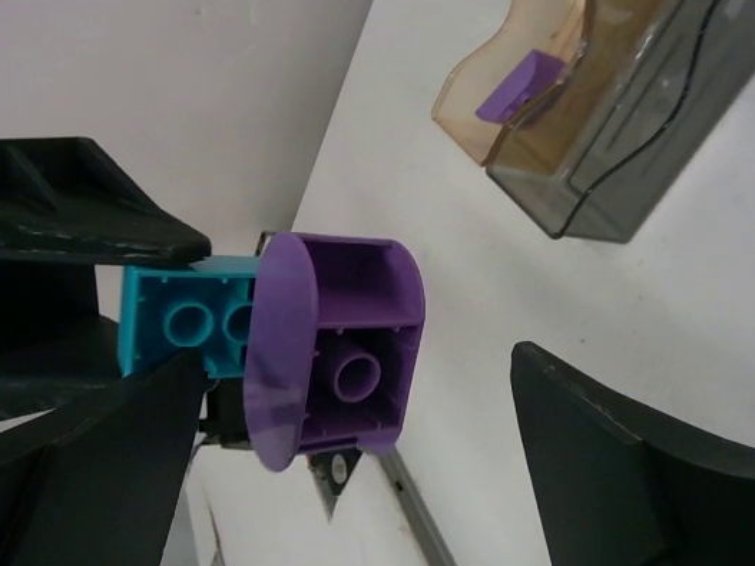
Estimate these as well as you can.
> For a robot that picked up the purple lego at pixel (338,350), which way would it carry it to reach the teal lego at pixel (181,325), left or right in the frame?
left
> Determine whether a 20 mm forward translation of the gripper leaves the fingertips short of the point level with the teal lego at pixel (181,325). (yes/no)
no
